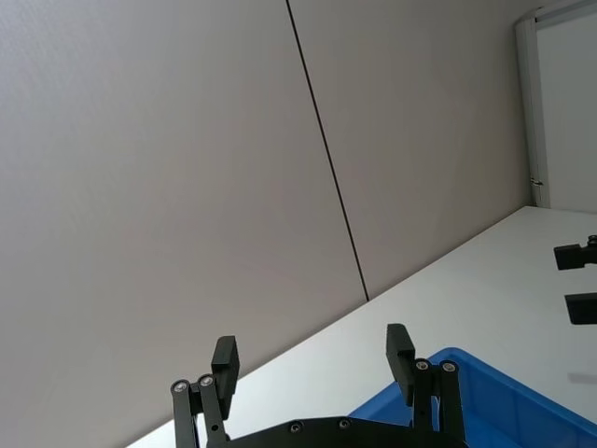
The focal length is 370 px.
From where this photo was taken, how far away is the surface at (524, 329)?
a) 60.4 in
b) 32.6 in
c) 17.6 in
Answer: c
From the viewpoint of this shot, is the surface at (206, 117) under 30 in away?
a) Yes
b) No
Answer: a
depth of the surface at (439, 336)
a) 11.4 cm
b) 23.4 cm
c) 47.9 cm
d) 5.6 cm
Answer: c
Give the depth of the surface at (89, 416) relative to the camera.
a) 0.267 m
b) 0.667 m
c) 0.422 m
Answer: c
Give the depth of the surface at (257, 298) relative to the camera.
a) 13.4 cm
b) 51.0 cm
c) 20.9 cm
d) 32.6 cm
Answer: b
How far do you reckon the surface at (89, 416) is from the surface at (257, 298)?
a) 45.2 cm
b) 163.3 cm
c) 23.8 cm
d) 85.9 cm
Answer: c
